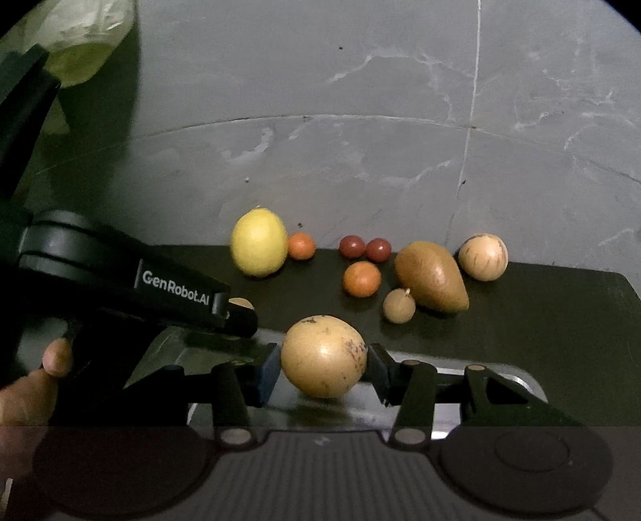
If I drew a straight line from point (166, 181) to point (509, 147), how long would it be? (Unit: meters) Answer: 0.338
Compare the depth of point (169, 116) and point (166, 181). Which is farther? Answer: point (166, 181)
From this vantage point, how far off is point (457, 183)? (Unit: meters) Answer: 0.244
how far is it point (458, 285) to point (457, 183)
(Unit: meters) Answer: 0.100
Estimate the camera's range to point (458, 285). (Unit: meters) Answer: 0.211
